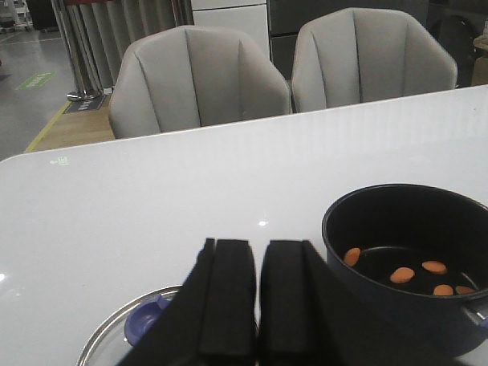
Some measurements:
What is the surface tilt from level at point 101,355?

about 1 deg

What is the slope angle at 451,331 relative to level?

about 81 deg

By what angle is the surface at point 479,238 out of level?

about 81 deg

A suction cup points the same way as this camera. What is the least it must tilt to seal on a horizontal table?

about 60 deg

